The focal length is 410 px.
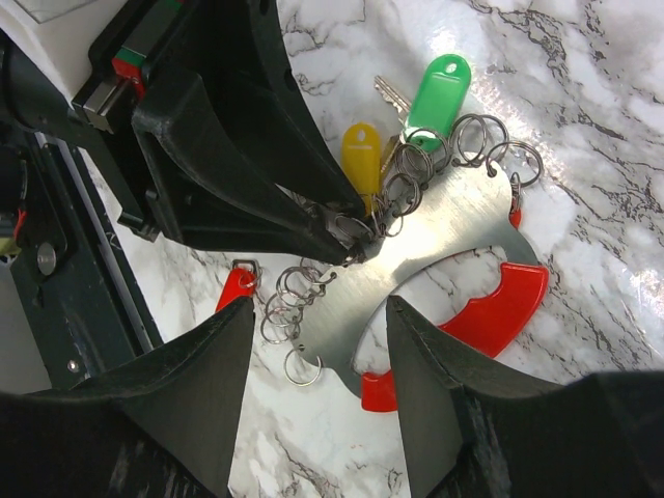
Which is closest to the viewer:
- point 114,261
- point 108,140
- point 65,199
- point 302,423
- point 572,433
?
point 572,433

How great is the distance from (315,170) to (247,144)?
0.04m

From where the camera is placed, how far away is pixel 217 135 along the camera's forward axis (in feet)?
0.43

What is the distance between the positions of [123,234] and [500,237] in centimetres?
28.4

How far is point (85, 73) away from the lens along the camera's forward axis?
10.8 centimetres

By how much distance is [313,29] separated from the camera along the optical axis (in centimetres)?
23.7

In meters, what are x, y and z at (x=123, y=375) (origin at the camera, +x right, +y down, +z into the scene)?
(-0.041, 0.024, 0.079)

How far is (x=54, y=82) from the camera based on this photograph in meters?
0.10

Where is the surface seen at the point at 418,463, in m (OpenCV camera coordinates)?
(0.020, 0.050, 0.096)

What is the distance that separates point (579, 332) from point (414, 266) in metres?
0.08

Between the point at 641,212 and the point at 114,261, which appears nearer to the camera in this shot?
the point at 641,212

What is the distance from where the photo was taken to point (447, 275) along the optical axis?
0.20 metres

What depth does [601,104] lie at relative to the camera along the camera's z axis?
17.1 centimetres

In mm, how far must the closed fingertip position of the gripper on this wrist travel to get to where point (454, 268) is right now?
86

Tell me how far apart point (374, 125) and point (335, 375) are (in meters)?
0.14

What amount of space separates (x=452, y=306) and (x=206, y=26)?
160 millimetres

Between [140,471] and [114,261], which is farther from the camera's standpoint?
[114,261]

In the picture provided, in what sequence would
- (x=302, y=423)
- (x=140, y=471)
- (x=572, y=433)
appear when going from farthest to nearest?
(x=302, y=423), (x=140, y=471), (x=572, y=433)

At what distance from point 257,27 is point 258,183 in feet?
0.17

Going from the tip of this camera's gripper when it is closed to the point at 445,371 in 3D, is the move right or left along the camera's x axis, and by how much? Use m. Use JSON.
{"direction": "right", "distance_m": 0.027}

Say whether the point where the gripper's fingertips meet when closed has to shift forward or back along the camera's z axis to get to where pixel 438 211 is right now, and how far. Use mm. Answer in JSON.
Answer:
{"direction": "forward", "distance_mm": 57}

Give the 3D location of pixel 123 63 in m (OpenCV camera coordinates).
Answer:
(-0.056, -0.049, 0.106)

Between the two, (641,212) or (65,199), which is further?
(65,199)

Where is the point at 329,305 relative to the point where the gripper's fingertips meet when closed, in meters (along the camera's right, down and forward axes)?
(0.003, 0.012, 0.089)

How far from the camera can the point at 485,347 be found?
0.630ft

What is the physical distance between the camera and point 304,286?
245 mm

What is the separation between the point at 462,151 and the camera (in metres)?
0.20
